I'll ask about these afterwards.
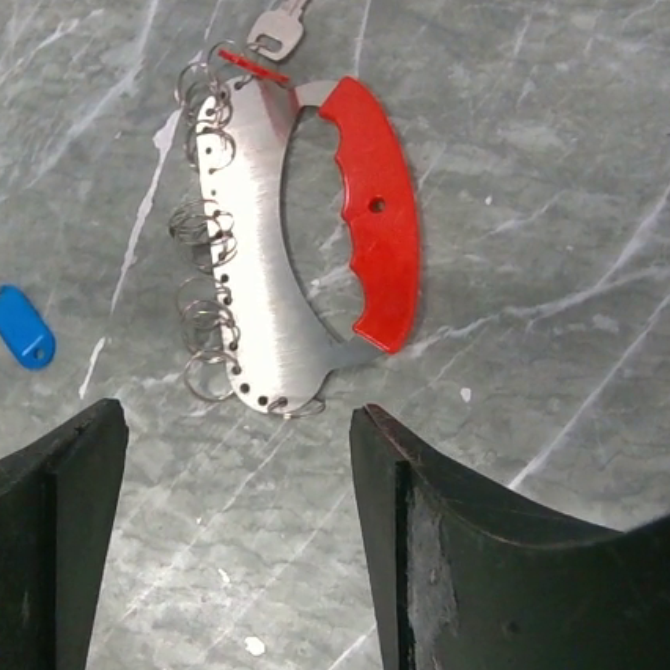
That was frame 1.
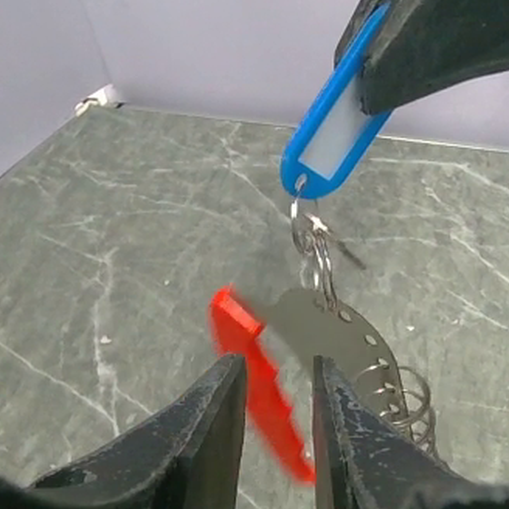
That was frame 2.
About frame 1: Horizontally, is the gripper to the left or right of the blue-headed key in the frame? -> right
